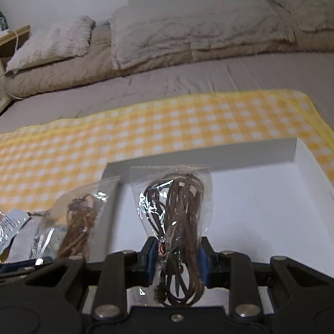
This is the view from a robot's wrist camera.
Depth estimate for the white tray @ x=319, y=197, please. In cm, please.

About 28.6 cm

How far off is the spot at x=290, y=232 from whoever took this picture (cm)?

About 27.8 cm

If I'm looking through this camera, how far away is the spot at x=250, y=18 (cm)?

About 74.8 cm

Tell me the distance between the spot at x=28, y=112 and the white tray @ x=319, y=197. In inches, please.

About 35.8 in

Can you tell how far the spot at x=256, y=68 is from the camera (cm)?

About 68.5 cm

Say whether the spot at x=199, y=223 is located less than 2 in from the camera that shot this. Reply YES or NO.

NO

